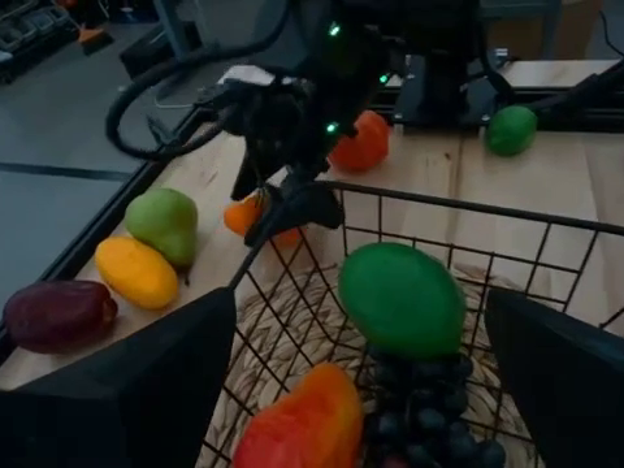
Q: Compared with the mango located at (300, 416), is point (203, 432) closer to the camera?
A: yes
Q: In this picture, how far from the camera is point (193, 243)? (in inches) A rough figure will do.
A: 18 in
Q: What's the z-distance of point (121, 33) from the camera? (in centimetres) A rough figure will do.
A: 375 cm
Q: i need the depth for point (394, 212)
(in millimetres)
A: 453 mm
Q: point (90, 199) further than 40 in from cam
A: yes
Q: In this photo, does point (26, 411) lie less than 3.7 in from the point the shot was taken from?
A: yes
